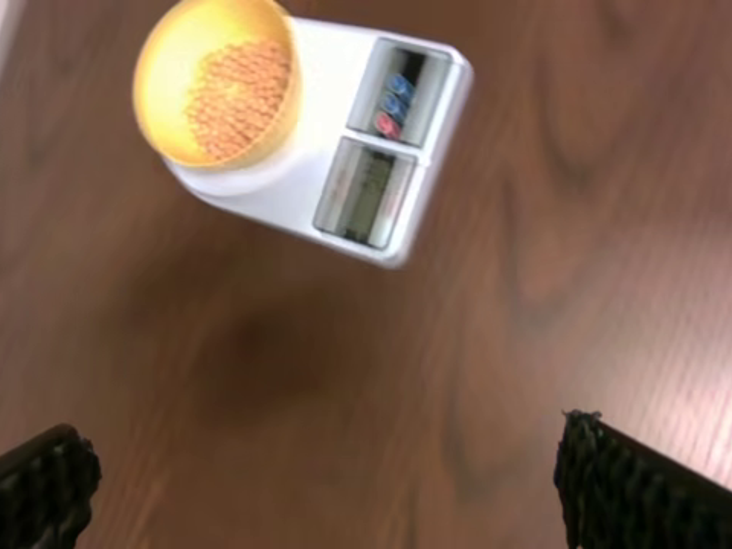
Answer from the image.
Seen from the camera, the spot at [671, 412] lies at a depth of 12 in.
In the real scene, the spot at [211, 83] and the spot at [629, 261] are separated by 12 in, point to point.
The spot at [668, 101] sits 12 in from the camera.
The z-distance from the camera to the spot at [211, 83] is 14 in.
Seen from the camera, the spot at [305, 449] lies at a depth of 14 in.
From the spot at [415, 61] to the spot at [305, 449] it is 11 in.
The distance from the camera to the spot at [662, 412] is 12 in.
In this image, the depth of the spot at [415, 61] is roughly 13 in.
